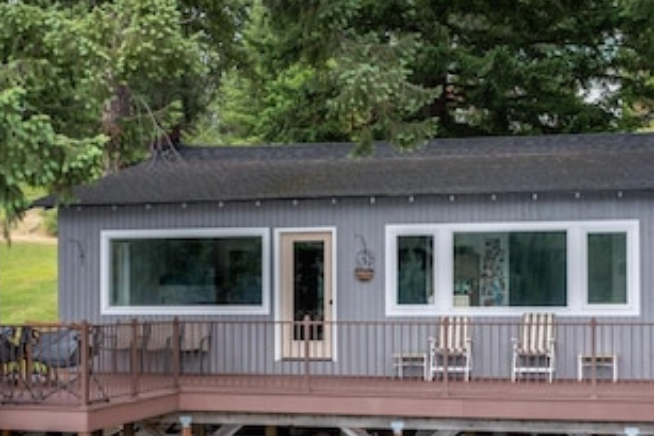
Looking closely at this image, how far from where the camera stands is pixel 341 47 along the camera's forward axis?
10217mm

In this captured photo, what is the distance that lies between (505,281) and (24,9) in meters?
5.97

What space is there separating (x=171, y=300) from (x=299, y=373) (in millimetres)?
1971

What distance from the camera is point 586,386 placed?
31.4 feet

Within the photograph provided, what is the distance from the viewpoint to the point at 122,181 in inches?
509

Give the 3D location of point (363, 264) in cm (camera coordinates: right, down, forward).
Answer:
(44, 57, 1116)

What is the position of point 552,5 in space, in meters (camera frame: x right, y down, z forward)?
(4.10, -3.85, 17.08)

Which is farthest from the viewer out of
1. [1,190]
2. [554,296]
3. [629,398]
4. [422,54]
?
[422,54]

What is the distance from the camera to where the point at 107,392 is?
928 cm

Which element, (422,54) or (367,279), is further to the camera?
(422,54)

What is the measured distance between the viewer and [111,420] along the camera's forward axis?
8698 mm

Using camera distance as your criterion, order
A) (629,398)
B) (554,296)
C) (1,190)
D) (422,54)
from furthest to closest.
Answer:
(422,54) → (554,296) → (629,398) → (1,190)

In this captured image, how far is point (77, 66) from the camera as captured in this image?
23.5 ft

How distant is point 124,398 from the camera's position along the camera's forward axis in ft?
29.6

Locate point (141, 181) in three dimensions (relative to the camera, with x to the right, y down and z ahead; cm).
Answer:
(-249, -47, 1286)

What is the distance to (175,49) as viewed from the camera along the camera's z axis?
7500mm

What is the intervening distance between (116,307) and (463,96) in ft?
29.0

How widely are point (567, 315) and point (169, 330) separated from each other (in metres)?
4.79

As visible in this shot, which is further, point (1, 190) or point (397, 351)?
point (397, 351)

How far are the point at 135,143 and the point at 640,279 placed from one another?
5580mm

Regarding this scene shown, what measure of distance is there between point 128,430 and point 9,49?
6.64 meters

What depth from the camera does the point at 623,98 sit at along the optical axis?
59.5 feet

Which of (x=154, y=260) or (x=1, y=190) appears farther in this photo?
(x=154, y=260)
